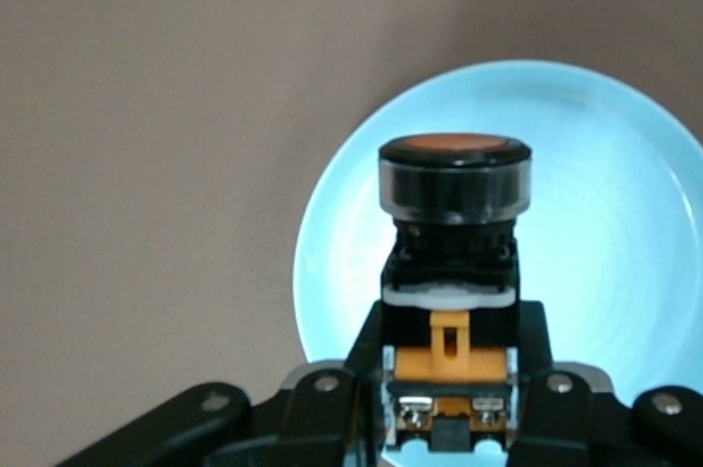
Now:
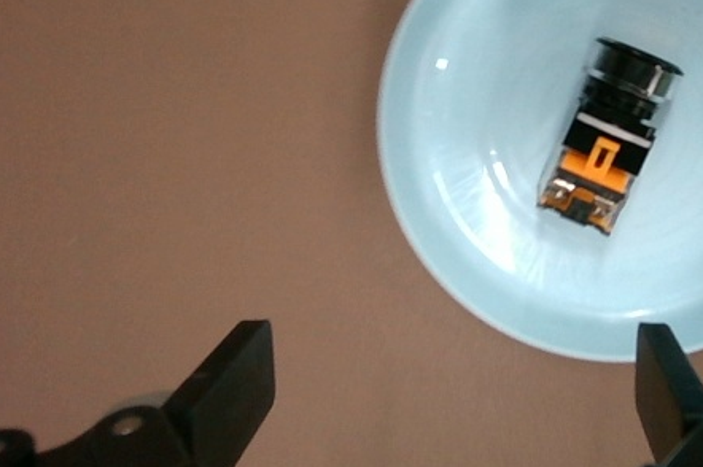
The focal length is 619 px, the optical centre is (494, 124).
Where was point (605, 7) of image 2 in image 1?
hidden
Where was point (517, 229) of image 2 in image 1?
hidden
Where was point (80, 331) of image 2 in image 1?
out of view
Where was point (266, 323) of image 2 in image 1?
on the gripper
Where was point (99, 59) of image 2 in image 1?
[5, 144]
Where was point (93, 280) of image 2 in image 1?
out of view
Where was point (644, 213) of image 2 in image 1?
hidden
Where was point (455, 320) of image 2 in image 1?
hidden
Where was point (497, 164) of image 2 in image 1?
hidden
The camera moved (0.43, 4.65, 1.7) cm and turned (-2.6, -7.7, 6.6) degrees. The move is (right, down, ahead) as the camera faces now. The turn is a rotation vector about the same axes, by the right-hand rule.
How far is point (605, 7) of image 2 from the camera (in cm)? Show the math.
In image 1: hidden, so can't triangulate
Estimated depth ≈ 23.9 cm
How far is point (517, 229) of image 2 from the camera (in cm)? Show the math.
In image 1: hidden, so can't triangulate
Estimated depth ≈ 25.5 cm
